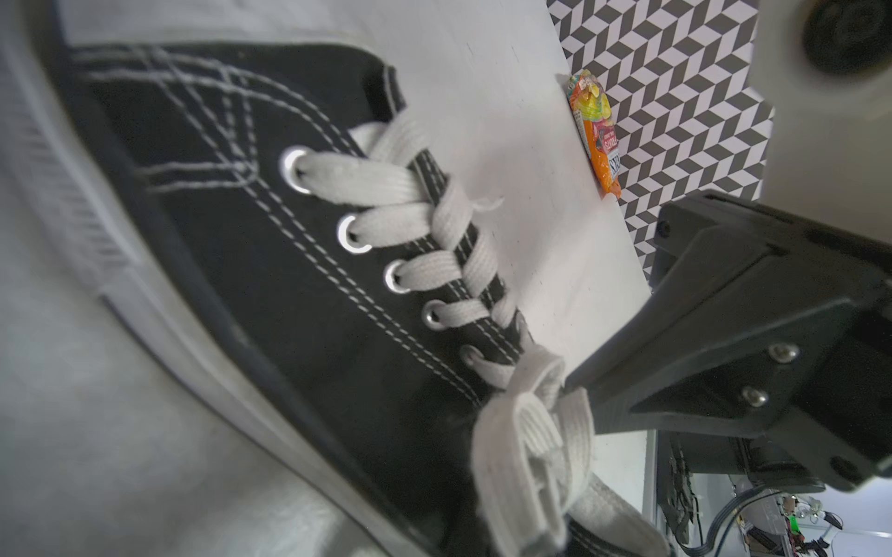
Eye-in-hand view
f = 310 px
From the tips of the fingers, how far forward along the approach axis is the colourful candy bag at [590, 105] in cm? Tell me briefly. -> 38.3cm.
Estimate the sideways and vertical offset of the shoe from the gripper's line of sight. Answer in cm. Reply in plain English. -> 4.4cm to the left and 7.7cm up to line up with the shoe.
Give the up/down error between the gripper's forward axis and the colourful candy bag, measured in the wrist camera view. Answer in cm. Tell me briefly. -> Shift 10.9cm up to line up.
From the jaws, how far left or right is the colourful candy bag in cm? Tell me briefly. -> My estimate is 15.3cm to the right.
